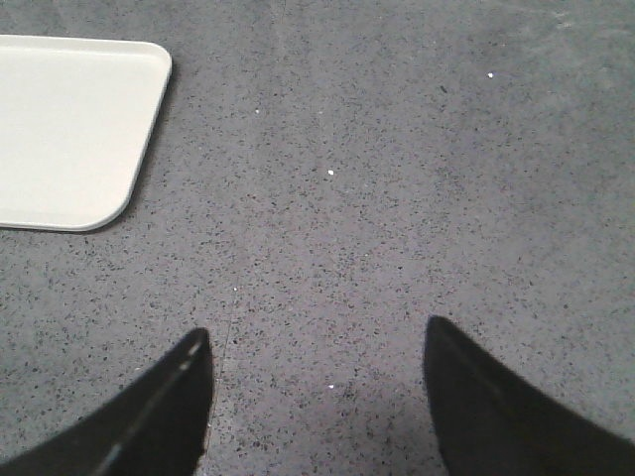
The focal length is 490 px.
Operator: If you measured straight from point (533,165) to point (220,293) with a ruler, what would you get? Answer in centimeters. Roughly is fine.
Robot: 28 cm
Operator: What's the camera depth reading for point (508,199)? Answer in centimeters. Roughly is fine.
Robot: 40 cm
Operator: How far into the scene is point (567,291), counting from the camera? Answer in centimeters. Roughly is fine.
Robot: 36 cm
Operator: How far is point (453,205) from me, looking through this camera? Answer in centimeters. Roughly is fine.
Robot: 40 cm
Operator: which of point (533,165) and point (380,297) does the camera see from farther away
Robot: Point (533,165)
Operator: How far does point (439,262) lie from the point of view of this shot? Answer in centimeters. Roughly is fine.
Robot: 37 cm
Operator: How far away does point (220,293) sit from the point where this was shot? Answer in centimeters. Roughly is fine.
Robot: 35 cm
